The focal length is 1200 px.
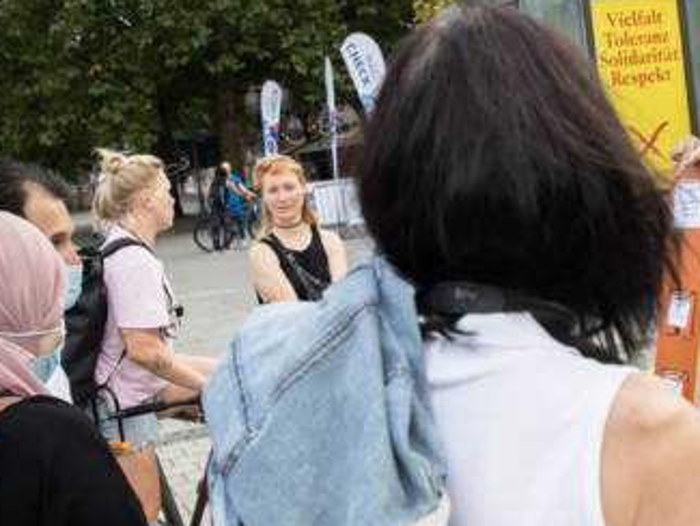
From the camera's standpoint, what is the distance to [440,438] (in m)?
1.19

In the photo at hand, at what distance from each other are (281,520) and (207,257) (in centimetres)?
2264

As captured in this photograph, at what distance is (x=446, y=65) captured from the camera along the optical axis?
127cm

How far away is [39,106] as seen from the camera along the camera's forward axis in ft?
103

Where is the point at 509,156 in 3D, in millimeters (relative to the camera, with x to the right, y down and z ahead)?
(161, -108, 1208)

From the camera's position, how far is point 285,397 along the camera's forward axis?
1.20m

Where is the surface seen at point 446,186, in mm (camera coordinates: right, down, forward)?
(100, -78, 1230)

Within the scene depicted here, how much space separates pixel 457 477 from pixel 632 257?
0.31 m

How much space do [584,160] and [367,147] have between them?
24cm

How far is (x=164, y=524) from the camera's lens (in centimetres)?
523

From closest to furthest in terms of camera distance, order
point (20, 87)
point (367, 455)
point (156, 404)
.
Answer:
point (367, 455) → point (156, 404) → point (20, 87)

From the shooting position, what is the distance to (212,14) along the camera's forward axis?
28.9 metres

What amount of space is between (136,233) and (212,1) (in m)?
25.1

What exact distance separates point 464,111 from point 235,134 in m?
32.9

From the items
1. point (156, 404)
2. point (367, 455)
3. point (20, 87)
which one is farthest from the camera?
point (20, 87)

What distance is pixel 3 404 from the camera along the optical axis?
2.20 metres

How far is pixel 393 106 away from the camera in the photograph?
4.25 ft

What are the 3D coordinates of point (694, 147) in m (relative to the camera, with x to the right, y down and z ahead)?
(0.95, -0.32, 3.25)

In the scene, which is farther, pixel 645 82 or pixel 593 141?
pixel 645 82

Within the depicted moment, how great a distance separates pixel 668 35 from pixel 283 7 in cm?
2490

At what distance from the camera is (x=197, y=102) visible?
35493mm

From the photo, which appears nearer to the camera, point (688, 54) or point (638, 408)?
point (638, 408)

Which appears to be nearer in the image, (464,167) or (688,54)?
(464,167)
